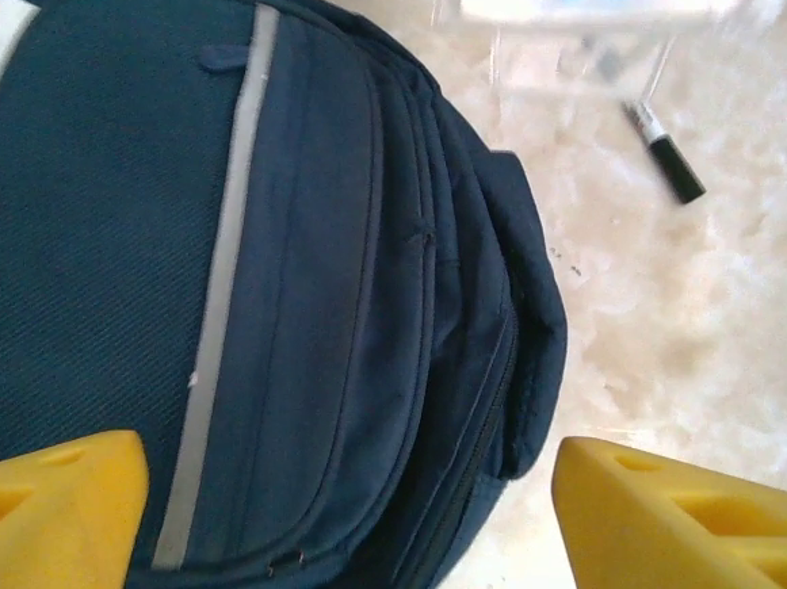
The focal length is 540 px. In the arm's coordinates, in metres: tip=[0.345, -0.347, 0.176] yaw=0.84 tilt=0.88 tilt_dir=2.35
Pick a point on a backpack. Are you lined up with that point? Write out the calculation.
Backpack: pixel (96, 278)
Where the gripper would land if lowered vertically: (328, 484)
Error right in the image: about -0.089 m
Error up in the image: about 0.071 m
Image right, in the arm's axes = (cos(yaw), sin(yaw)) = (cos(0.84), sin(0.84)) = (0.667, 0.745)
Image up, in the arm's axes = (-sin(yaw), cos(yaw)) = (-0.745, 0.667)
Move = error right * image right + error up * image up = -0.089 * (0.667, 0.745) + 0.071 * (-0.745, 0.667) = (-0.112, -0.019) m
Goal = tip + move = (0.345, -0.347) + (-0.112, -0.019) = (0.233, -0.366) m
Length of the move = sqrt((-0.112)^2 + (-0.019)^2) = 0.114 m
Lined up (within 0.02 m)? 0.114 >= 0.02, so no
